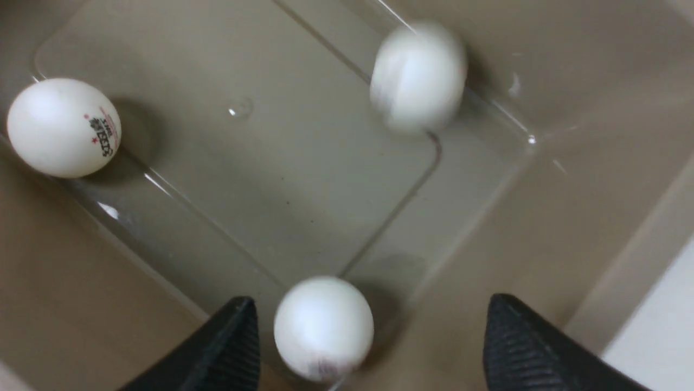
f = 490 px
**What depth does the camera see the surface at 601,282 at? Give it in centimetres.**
15.1 cm.

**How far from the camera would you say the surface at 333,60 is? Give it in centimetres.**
Roughly 23.5 cm.

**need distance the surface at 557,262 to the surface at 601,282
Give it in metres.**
Around 0.025 m, point to point.

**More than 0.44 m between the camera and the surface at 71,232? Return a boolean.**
False

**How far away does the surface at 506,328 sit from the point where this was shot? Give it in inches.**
The depth is 4.1 in.

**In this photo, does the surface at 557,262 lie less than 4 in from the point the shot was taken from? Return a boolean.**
False

